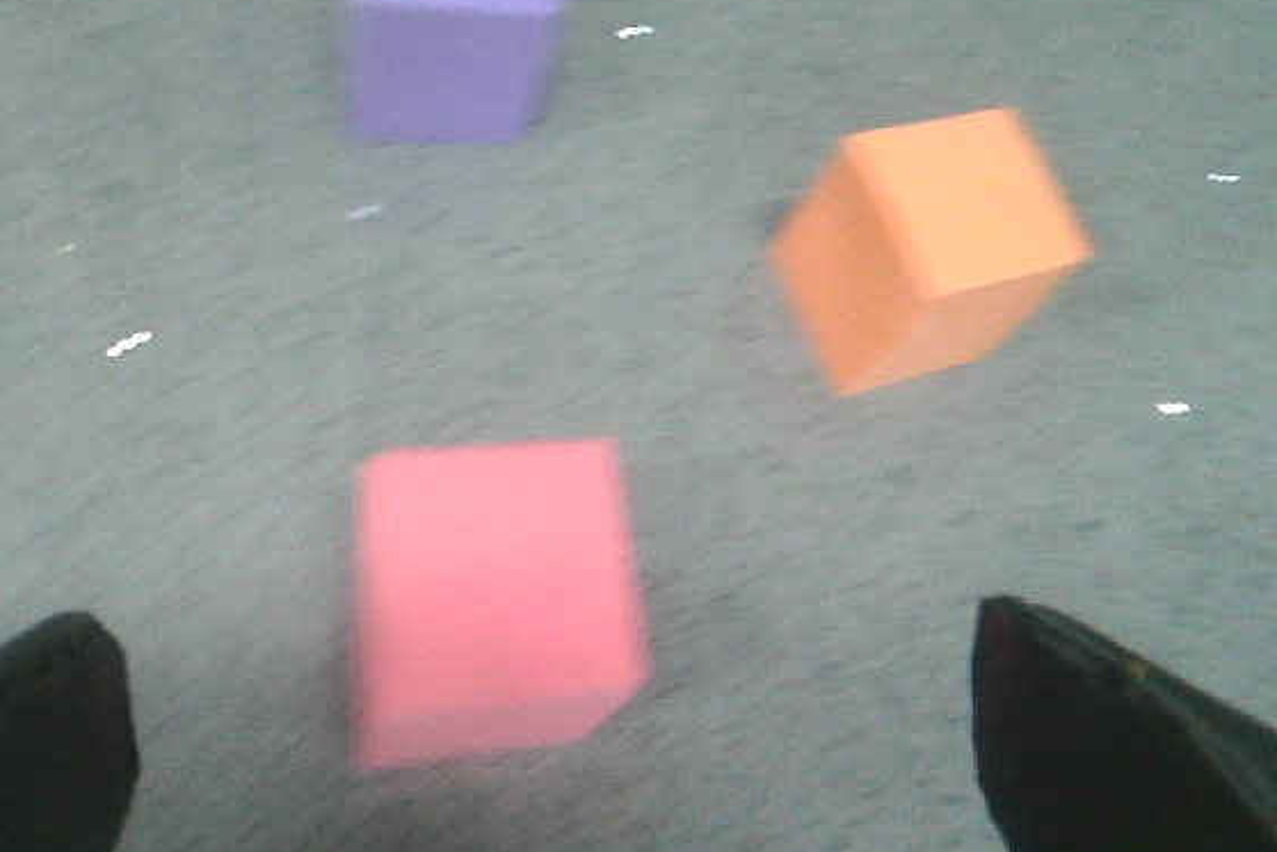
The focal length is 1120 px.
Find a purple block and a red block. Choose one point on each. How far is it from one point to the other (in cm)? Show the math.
Purple block: pixel (455, 33), depth ≈ 34.1 cm
Red block: pixel (492, 597), depth ≈ 25.2 cm
Difference in the image plane ≈ 15.9 cm
Depth difference = 34.1 − 25.2 = 8.9 cm
Distance = √(difference in the image plane² + depth difference²) = √(15.9² + 8.9²) = 18.2 cm
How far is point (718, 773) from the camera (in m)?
0.306
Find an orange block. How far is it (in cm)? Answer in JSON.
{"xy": [928, 247], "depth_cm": 32.6}
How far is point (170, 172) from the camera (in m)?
0.358
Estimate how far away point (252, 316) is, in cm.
34.1
